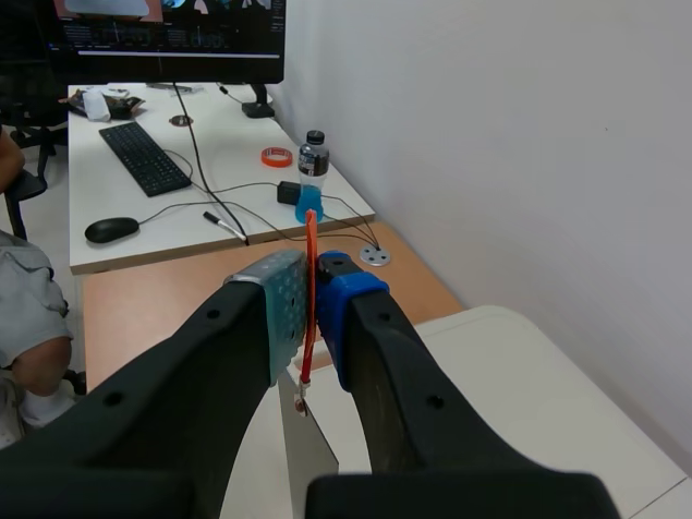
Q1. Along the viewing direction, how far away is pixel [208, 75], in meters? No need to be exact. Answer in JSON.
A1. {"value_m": 1.23}

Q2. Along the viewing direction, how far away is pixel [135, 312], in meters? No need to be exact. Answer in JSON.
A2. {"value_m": 0.79}

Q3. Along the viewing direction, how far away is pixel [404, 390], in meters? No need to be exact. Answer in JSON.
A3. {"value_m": 0.07}

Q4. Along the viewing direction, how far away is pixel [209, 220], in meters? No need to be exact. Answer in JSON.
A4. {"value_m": 1.01}

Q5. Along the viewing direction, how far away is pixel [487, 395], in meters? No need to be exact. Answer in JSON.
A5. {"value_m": 0.48}

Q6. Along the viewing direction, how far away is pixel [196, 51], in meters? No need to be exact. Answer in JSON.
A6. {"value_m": 1.17}

